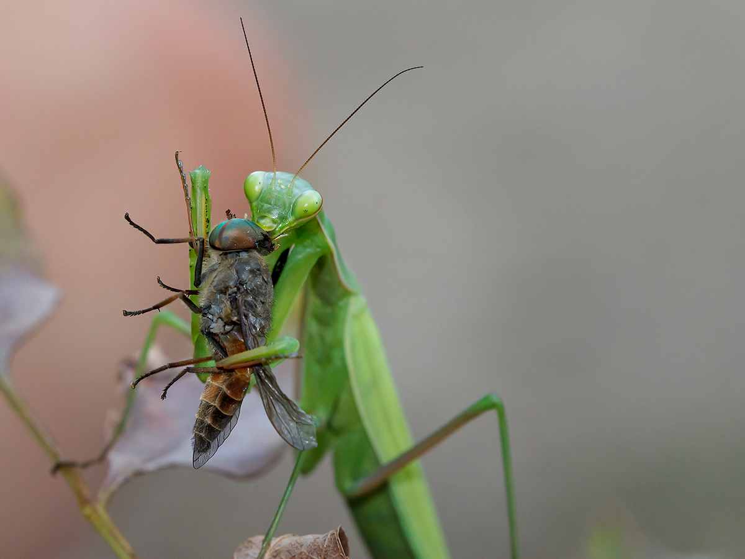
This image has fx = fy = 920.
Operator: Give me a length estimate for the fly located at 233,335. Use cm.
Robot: 2.4 cm
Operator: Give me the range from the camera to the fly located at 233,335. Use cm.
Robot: 7.9 cm
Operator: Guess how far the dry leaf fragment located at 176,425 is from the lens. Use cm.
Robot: 10.2 cm
